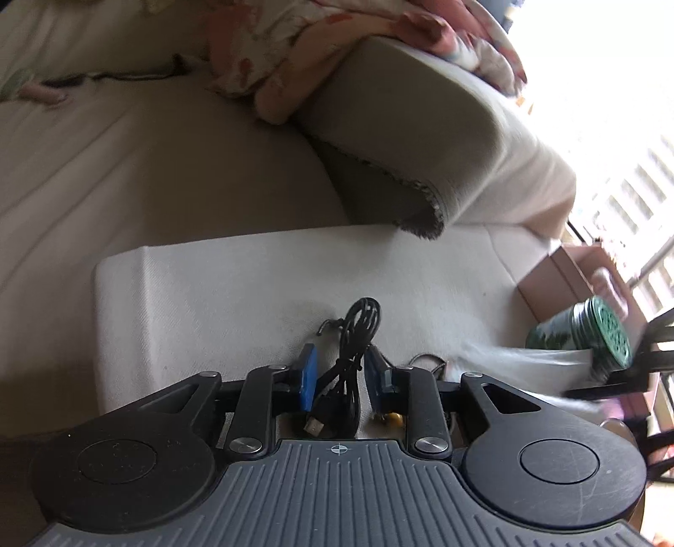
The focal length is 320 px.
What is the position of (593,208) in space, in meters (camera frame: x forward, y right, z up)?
(1.684, 1.841, 0.503)

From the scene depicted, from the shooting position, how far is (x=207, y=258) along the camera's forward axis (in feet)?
0.57

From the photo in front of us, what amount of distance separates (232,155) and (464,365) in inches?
13.27

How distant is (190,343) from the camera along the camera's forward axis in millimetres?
143

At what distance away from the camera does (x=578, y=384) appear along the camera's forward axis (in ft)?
0.52

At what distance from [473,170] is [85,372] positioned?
0.34 metres

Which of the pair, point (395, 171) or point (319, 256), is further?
point (395, 171)

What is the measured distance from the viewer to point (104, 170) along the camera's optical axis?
26.2cm

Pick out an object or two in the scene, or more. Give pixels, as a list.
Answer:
- cable [350, 366]

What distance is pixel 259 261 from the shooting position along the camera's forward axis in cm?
18.9

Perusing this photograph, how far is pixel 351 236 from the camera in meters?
0.23

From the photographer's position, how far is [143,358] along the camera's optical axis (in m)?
0.13

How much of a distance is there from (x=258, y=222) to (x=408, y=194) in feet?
0.48

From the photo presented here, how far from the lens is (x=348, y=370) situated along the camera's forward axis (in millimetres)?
144

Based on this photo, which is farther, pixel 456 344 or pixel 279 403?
pixel 456 344

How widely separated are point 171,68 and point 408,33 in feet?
1.57

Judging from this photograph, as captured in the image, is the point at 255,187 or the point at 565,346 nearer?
the point at 565,346

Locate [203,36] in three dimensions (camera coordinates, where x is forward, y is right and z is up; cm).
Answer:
(45.7, -27.6, 49.1)
